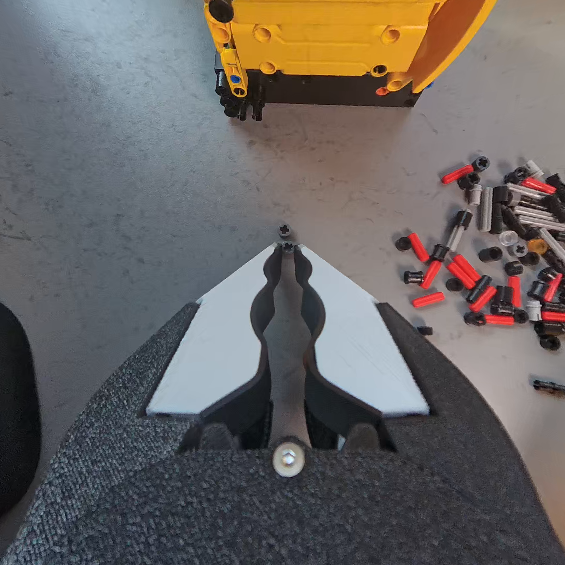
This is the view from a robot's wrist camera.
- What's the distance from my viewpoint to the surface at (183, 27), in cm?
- Approx. 16.3cm
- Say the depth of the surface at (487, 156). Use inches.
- Approx. 5.9in
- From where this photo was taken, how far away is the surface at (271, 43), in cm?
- Approx. 11.0cm
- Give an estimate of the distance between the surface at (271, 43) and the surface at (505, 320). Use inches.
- Approx. 6.6in
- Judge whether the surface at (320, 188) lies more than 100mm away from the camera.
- Yes
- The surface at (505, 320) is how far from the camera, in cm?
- Approx. 14.2cm
